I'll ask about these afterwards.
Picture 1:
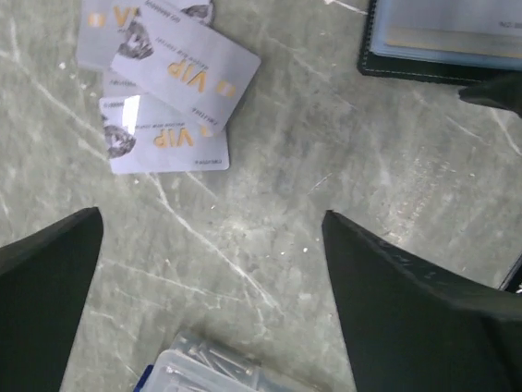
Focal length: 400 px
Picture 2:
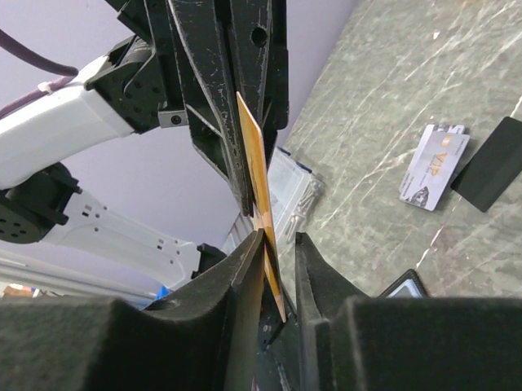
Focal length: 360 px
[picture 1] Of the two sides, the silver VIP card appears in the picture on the left.
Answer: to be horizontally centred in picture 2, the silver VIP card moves left.
